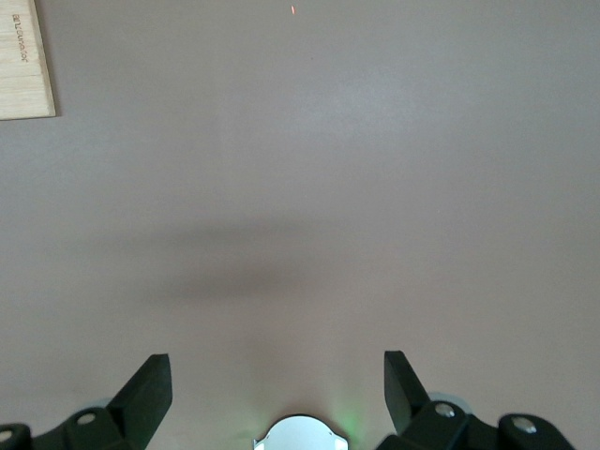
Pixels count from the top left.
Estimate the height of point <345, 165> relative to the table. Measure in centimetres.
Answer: about 0.0 cm
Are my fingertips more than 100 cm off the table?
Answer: no
